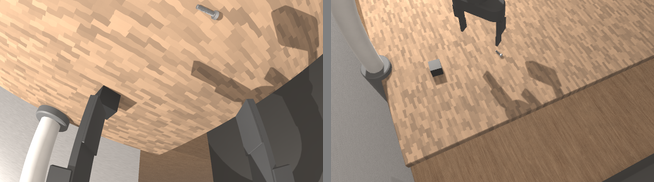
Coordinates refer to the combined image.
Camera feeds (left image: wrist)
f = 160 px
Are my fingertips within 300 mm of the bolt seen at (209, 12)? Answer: Yes
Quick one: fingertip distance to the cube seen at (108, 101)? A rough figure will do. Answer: 157 mm
